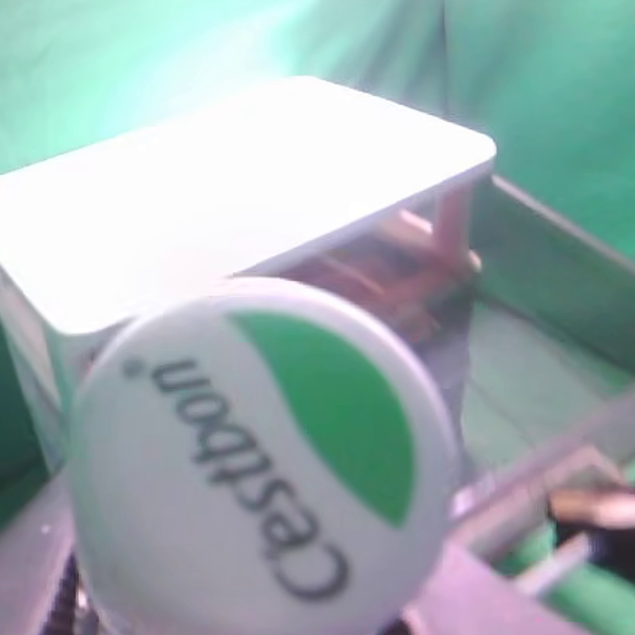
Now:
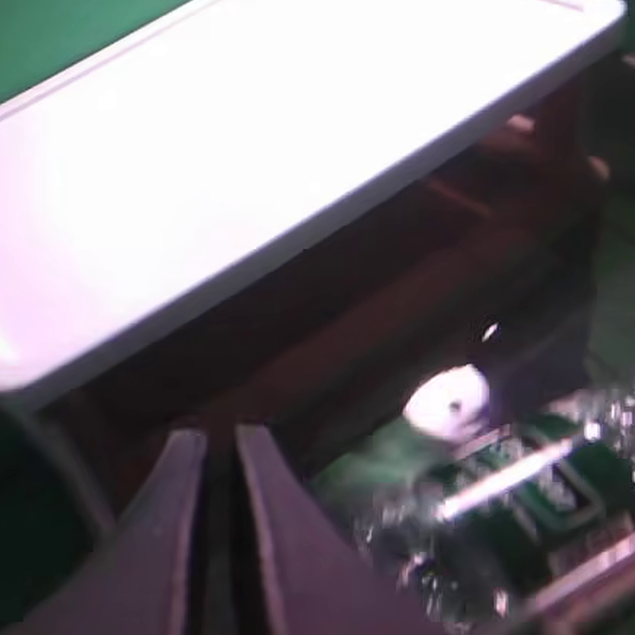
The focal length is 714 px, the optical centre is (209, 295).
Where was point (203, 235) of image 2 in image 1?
[218, 252]
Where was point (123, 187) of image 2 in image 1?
[157, 219]
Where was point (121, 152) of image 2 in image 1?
[154, 198]
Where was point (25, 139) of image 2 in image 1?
[77, 183]
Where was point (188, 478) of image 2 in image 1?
on the gripper
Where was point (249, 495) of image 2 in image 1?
on the gripper
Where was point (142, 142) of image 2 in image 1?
[169, 194]
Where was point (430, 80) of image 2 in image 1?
[372, 179]
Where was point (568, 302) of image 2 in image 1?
[453, 361]
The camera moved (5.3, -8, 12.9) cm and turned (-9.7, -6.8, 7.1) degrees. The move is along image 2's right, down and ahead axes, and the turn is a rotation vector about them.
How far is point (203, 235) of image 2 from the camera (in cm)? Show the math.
Same point in image 1: (218, 252)
Lens distortion: small
Corrected for the turn = (218, 252) rotated by (9.7, 6.8, -7.1) degrees = (291, 121)
Parallax in y = 121 − 235 = -114 px
Pixels from centre = 121 − 295 = -174 px
Depth = (focal length × move down − pixels from centre × move ahead) / parallax = (714 × (-8) − (-174) × 12.9) / (-114) = (-5712 − (-2244.6)) / (-114) = -3467.4 / (-114) = 30.4 cm
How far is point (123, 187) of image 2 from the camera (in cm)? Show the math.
Same point in image 1: (157, 219)
Lens distortion: small
Corrected for the turn = (157, 219) rotated by (9.7, 6.8, -7.1) degrees = (225, 96)
Parallax in x = 225 − 123 = 102 px
Pixels from centre = 225 − 209 = 16 px
Depth = (focal length × move right − pixels from centre × move ahead) / parallax = (714 × 5.3 − 16 × 12.9) / 102 = (3784.2 − 206.4) / 102 = 3577.8 / 102 = 35.1 cm
